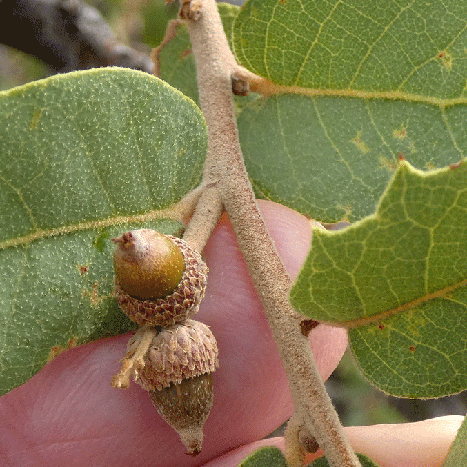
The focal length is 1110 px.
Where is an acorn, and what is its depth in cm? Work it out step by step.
Location: (181, 378)
Opposite edges: (180, 323), (190, 454)
Size in the image = sqrt((190 - 180)**2 + (454 - 323)**2) = 131 px
Physical size ~ 1.3 cm
Distance = focal length * physical size / size in the image = 1110 * 1.3 / 131 = 11.0 cm
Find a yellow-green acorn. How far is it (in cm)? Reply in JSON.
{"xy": [158, 277], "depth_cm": 9.8}
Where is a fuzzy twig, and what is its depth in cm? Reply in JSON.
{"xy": [263, 251], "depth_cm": 11.0}
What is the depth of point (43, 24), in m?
0.162
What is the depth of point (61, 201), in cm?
9.7
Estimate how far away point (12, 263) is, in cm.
9.6
